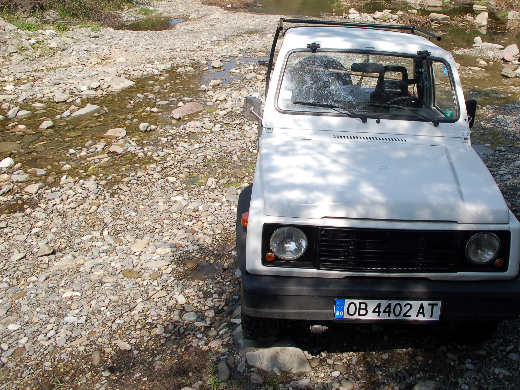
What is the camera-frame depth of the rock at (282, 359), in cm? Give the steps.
Edges: (246, 359), (307, 360)
Actual span across the line of sight ≈ 36.3 cm
Apparent span = sqrt((307 - 246)^2 + (360 - 359)^2) = 61 px
Focal length ≈ 540 px
Distance = focal length * actual span / apparent span = 540 * 36.3 / 61 = 321.3 cm
